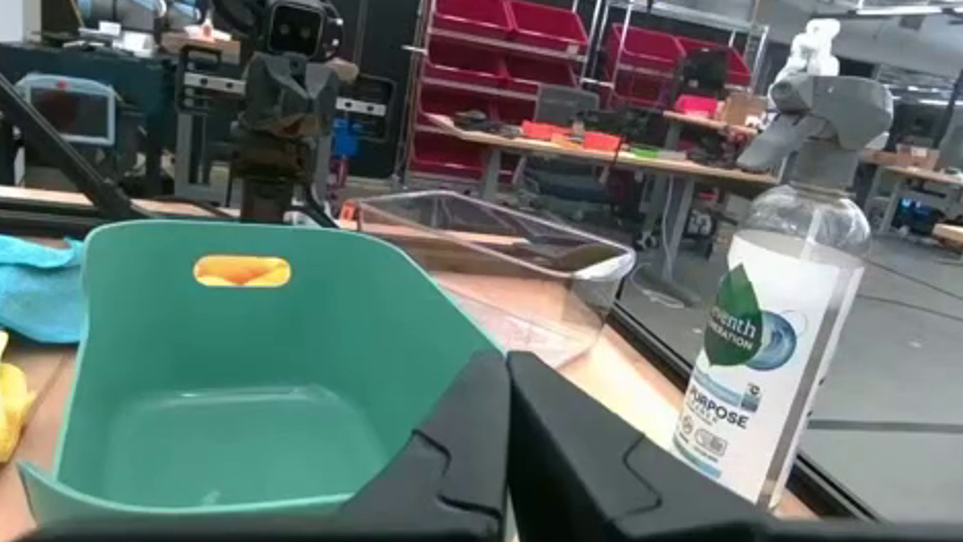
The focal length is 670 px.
**Question:** What forward advance puts the fingertips level with the teal tub at (243, 370)? Report lengths in cm. Just the number.
**Answer:** 28.9

**Question:** How far is the teal tub at (243, 370) displaced sideways from the gripper fingers? Report lengths in cm. Just the number. Count right as positive.
**Answer:** -14.2

